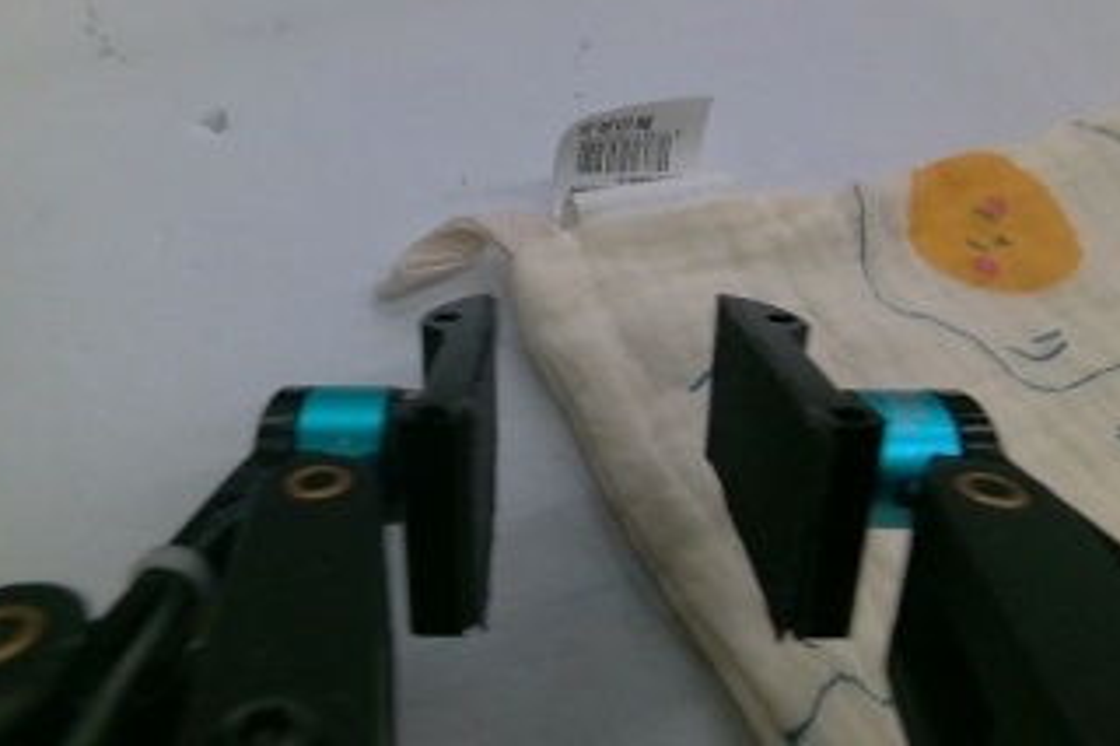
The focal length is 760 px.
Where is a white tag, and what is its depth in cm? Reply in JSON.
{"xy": [631, 141], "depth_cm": 15.5}
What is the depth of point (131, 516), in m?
0.12
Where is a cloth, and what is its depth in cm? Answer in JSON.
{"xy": [1020, 365], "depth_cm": 13.8}
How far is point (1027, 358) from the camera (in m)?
0.14
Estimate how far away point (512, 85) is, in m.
0.17
